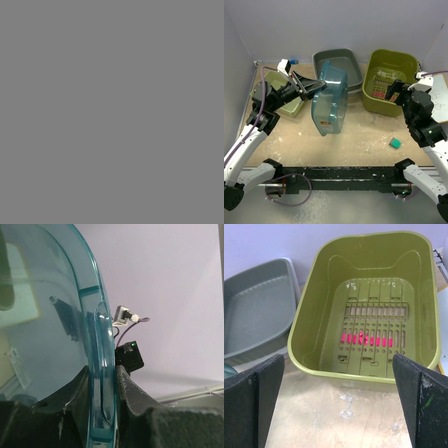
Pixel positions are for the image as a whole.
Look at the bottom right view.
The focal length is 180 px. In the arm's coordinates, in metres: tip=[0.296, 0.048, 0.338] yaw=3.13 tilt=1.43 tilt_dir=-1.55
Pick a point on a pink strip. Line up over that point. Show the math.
Pink strip: at (367, 339)
Spot straight below the gripper: (370, 415)
Error right in the image: about 0.009 m
Error up in the image: about 0.188 m
Image right, in the arm's axes = (cos(yaw), sin(yaw)) = (cos(3.13), sin(3.13)) = (-1.000, 0.012)
Image up, in the arm's axes = (-sin(yaw), cos(yaw)) = (-0.012, -1.000)
Move = error right * image right + error up * image up = 0.009 * (-1.000, 0.012) + 0.188 * (-0.012, -1.000) = (-0.011, -0.188) m
New position = tip + move = (0.296, 0.048) + (-0.011, -0.188) = (0.285, -0.140) m
Distance to move = sqrt((-0.011)^2 + (-0.188)^2) = 0.188 m
Lined up before the move (within 0.02 m)? 0.188 >= 0.02, so no
